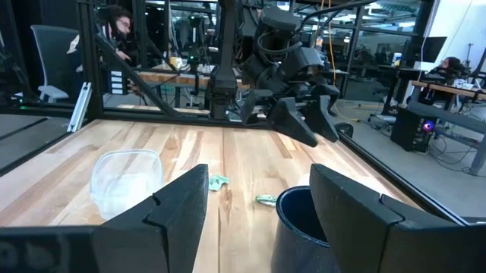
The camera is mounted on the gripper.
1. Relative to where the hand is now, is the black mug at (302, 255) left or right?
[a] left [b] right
[b]
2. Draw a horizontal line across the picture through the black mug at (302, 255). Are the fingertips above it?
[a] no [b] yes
[b]
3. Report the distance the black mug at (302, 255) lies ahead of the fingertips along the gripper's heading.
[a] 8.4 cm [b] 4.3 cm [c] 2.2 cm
[b]
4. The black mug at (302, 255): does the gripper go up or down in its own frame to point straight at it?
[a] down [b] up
[a]
